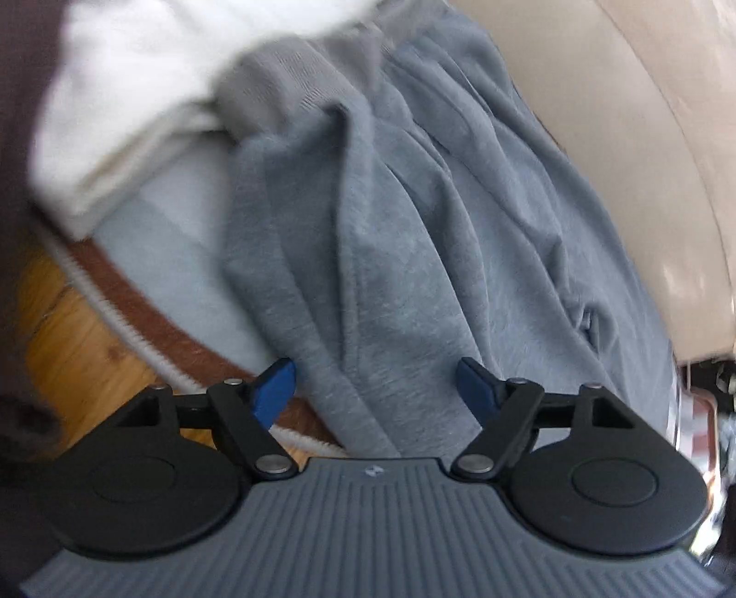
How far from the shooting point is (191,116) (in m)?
0.132

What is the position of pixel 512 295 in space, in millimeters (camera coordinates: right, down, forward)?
(109, -11, 253)

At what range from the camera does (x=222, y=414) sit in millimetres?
83

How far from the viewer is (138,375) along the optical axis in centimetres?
12.1

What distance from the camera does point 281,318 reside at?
0.481 feet

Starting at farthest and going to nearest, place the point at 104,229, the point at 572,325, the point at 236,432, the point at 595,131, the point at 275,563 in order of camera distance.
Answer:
the point at 595,131
the point at 572,325
the point at 104,229
the point at 236,432
the point at 275,563

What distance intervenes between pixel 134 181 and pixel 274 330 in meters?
0.099

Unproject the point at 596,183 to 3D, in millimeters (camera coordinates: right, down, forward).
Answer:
(417, -233, 507)

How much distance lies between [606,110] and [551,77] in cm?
10.7

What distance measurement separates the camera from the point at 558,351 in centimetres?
27.1

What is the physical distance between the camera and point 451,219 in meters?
0.189

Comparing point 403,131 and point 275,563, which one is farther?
point 403,131

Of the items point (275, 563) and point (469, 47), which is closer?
point (275, 563)

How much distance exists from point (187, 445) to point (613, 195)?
27.95 inches

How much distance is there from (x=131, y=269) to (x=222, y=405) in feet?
0.287

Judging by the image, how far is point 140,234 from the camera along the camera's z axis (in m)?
0.128

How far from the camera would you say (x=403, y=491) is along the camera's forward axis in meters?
0.057

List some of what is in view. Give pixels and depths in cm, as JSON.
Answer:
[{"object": "beige sofa", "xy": [644, 138], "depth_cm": 38.6}]
